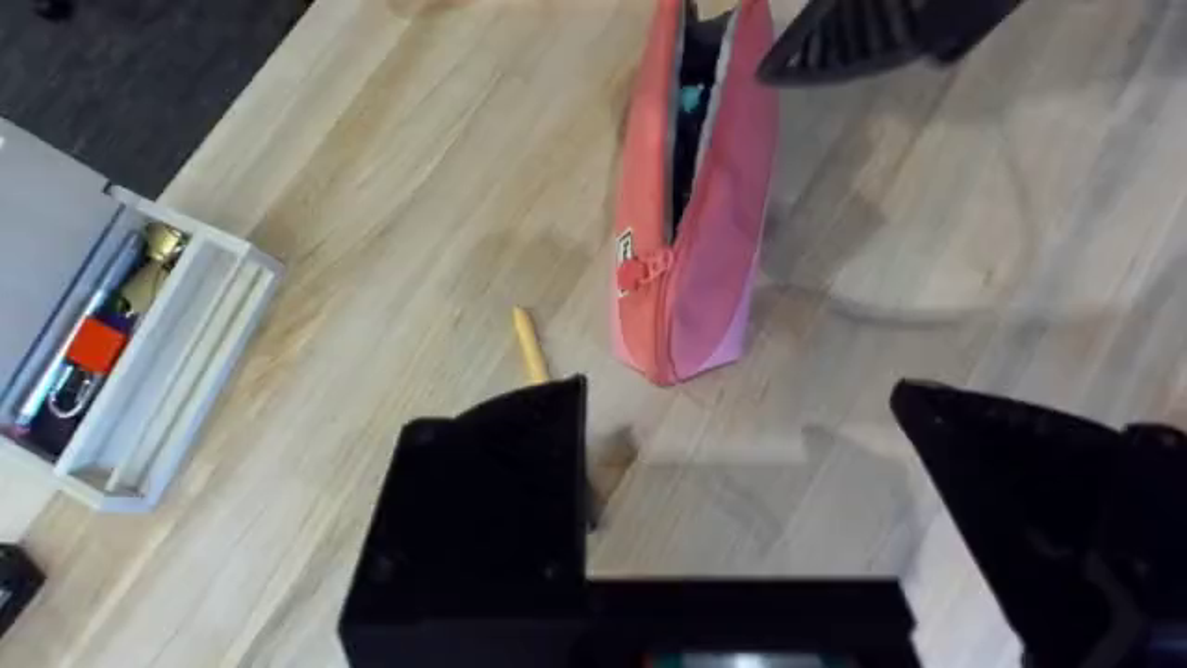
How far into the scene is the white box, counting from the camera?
~42 centimetres
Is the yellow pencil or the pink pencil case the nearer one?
the pink pencil case
